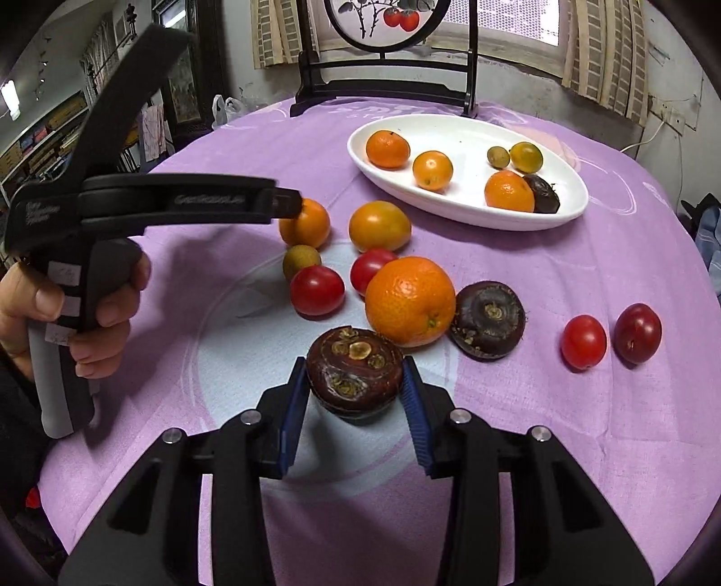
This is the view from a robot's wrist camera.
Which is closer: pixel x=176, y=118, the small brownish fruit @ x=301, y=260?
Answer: the small brownish fruit @ x=301, y=260
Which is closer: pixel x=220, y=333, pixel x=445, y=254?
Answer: pixel x=220, y=333
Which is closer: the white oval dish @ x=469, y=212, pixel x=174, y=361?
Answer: pixel x=174, y=361
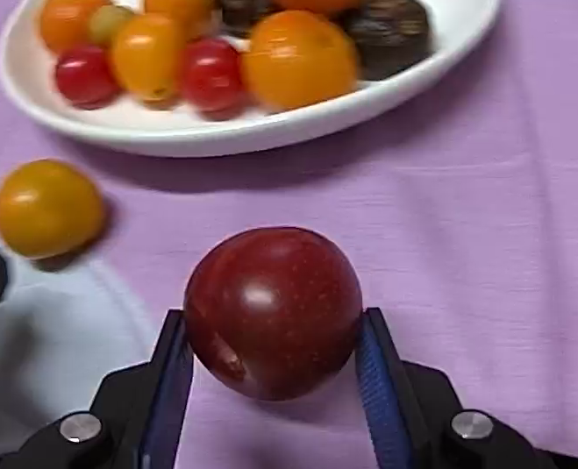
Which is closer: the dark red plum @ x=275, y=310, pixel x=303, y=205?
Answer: the dark red plum @ x=275, y=310
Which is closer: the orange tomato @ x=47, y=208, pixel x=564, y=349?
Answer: pixel x=564, y=349
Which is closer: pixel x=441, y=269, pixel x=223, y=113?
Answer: pixel x=441, y=269
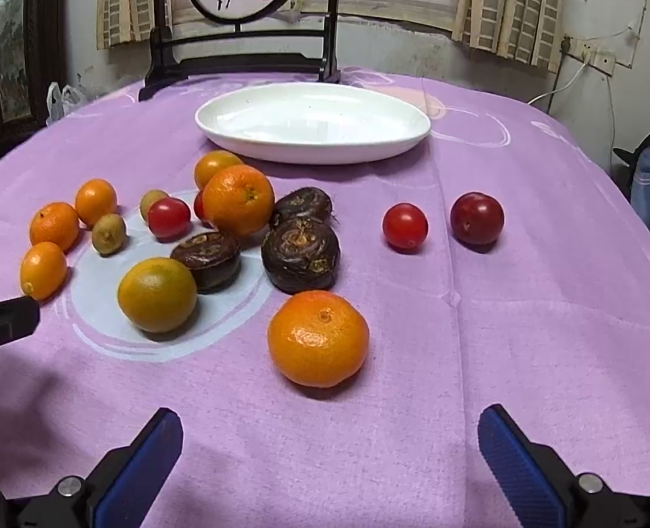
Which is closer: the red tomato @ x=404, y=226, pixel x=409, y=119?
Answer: the red tomato @ x=404, y=226
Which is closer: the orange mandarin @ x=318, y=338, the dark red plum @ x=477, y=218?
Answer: the orange mandarin
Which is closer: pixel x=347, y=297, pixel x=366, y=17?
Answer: pixel x=347, y=297
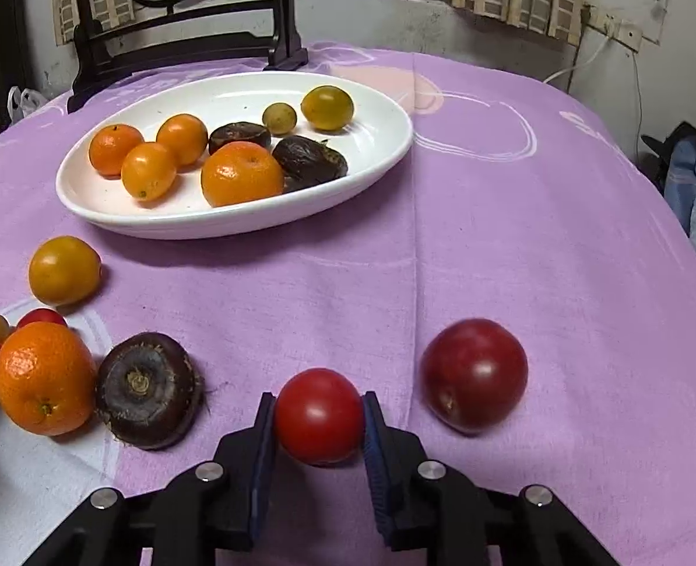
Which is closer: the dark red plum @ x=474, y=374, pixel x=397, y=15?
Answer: the dark red plum @ x=474, y=374
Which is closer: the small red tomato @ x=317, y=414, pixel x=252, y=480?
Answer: pixel x=252, y=480
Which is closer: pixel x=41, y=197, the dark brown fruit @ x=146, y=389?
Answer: the dark brown fruit @ x=146, y=389
